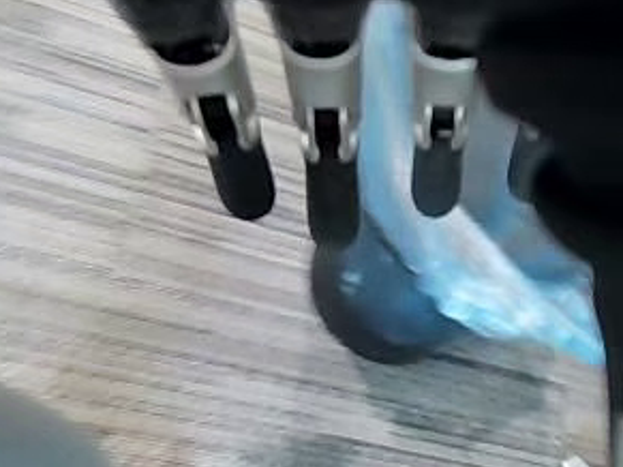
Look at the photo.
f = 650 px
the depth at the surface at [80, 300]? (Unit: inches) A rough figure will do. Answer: 24 inches
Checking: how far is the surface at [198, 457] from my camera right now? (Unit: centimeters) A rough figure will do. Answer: 56 centimeters
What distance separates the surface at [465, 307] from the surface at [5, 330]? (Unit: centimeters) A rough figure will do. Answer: 42 centimeters
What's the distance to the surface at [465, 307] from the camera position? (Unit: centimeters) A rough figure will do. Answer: 31 centimeters
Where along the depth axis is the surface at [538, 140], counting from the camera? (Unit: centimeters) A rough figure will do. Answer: 6 centimeters
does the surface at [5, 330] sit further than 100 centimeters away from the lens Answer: nope
